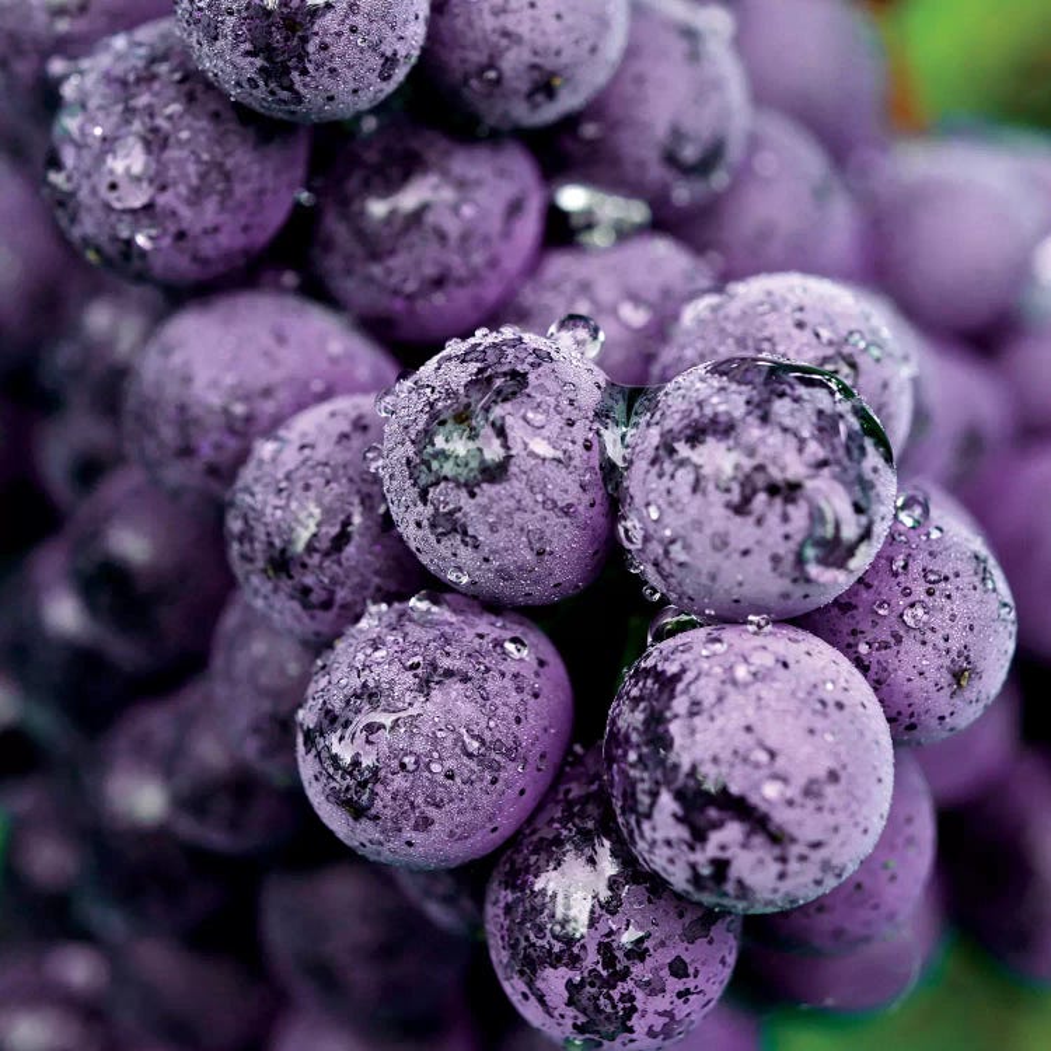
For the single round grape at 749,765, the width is 1.5 centimeters.
